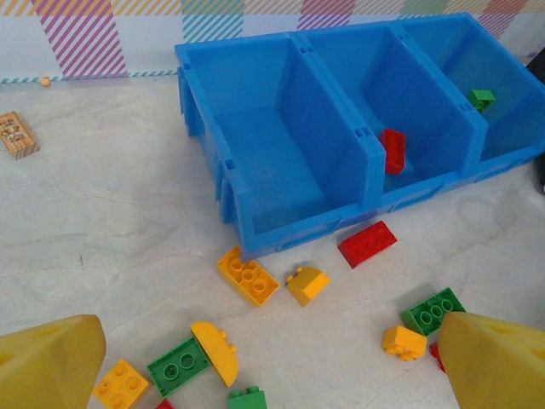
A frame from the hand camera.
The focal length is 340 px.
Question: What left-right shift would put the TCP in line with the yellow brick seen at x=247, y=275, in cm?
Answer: left: 2.2

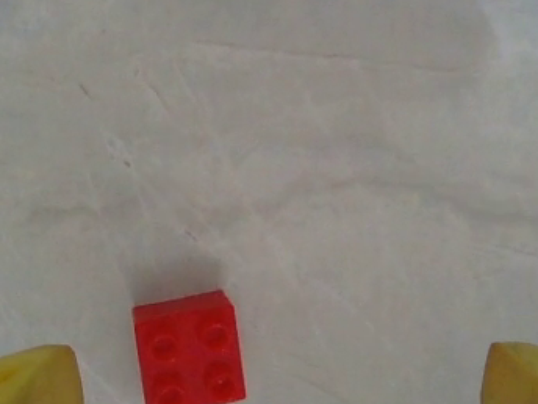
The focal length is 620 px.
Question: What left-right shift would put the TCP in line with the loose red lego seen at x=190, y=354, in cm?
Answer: left: 2.7

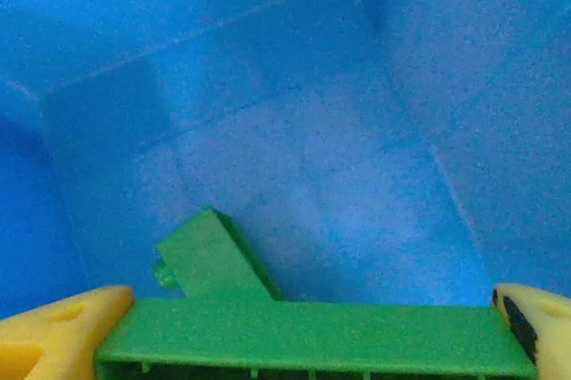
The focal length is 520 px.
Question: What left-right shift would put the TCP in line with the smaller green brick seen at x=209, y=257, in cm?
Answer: left: 2.8

